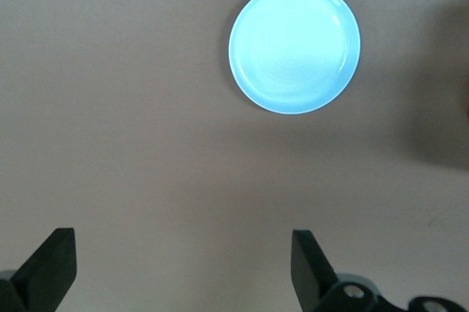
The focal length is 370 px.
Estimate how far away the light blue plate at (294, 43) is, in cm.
52.9
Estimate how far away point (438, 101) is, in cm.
55.2
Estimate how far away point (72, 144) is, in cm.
56.9
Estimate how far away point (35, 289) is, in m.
0.118
